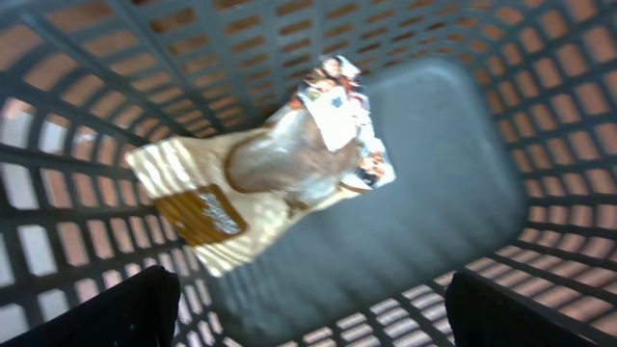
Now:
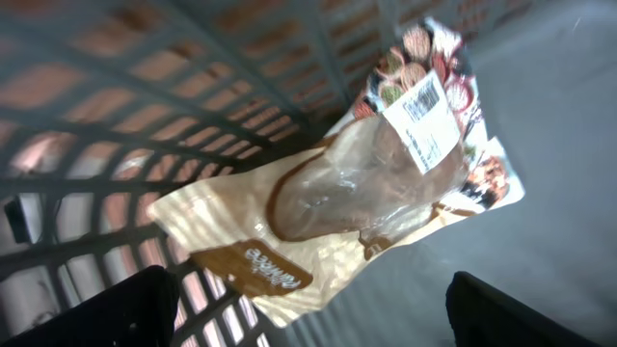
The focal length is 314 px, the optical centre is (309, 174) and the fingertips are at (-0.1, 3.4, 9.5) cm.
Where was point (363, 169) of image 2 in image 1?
[293, 143]
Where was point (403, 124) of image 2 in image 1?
[320, 117]
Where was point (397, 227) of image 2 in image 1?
[313, 195]
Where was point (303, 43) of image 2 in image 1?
[263, 53]
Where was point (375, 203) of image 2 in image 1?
[299, 170]
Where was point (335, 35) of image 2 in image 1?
[283, 52]
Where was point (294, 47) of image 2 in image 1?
[257, 54]
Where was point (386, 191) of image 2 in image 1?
[307, 162]
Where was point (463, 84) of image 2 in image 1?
[358, 98]
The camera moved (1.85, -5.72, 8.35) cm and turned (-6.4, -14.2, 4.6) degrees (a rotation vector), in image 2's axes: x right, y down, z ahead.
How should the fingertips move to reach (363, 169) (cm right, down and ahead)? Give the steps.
Match in image 1: (293, 143)
Lens distortion: small
With the camera's turn undone = (293, 143) rotated by (6.4, 14.2, -4.6) degrees = (368, 104)
Parallax in y = 104 - 169 = -65 px
Pixels from centre = 104 - 174 = -70 px
Depth = (focal length × move down - pixels from centre × move ahead) / parallax = (314 × (-5.72) - (-70) × 8.35) / (-65) = (-1796.08 - (-584.5)) / (-65) = -1211.58 / (-65) = 18.6 cm
Right of the camera = (x - centre x) × depth / focal length = (363 - 309) × 18.6 / 314 = 3.2 cm
Down from the camera = (y - centre y) × depth / focal length = (169 - 174) × 18.6 / 314 = -0.3 cm
From the fingertips = (right, down, depth) - fingertips = (3.2, -0.3, 18.6) - (-0.1, 3.4, 9.5) = (3.3, -3.7, 9.1) cm
Between the fingers? no
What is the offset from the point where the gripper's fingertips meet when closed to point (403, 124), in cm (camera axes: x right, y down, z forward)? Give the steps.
Match in image 1: (320, 117)
Lens distortion: small
With the camera's turn undone = (320, 117) rotated by (6.4, 14.2, -4.6) degrees = (395, 73)
Parallax in y = 73 - 124 = -51 px
Pixels from centre = 73 - 174 = -101 px
Depth = (focal length × move down - pixels from centre × move ahead) / parallax = (314 × (-5.72) - (-101) × 8.35) / (-51) = (-1796.08 - (-843.35)) / (-51) = -952.73 / (-51) = 18.7 cm
Right of the camera = (x - centre x) × depth / focal length = (403 - 309) × 18.7 / 314 = 5.6 cm
Down from the camera = (y - centre y) × depth / focal length = (124 - 174) × 18.7 / 314 = -3.0 cm
From the fingertips = (right, down, depth) - fingertips = (5.6, -3.0, 18.7) - (-0.1, 3.4, 9.5) = (5.7, -6.4, 9.2) cm
Between the fingers? no
